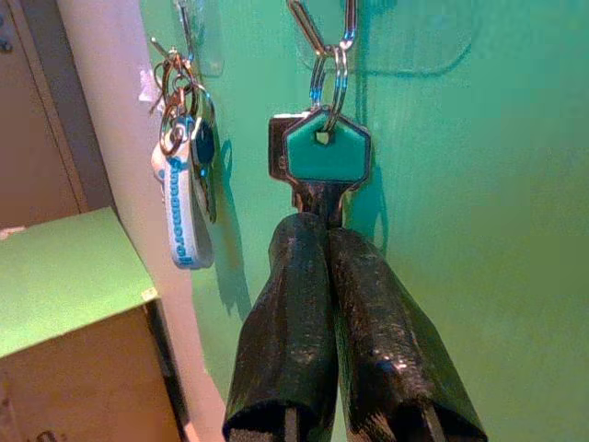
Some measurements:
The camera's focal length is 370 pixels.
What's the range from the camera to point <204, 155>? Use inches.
I'd estimate 6.7 inches.
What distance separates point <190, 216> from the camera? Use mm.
Maybe 166 millimeters.
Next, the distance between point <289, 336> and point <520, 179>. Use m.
They're about 0.050 meters apart.
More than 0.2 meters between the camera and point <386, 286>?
No
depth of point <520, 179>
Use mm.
Somewhere near 67 millimeters.
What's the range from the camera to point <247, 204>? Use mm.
Maybe 169 millimeters.
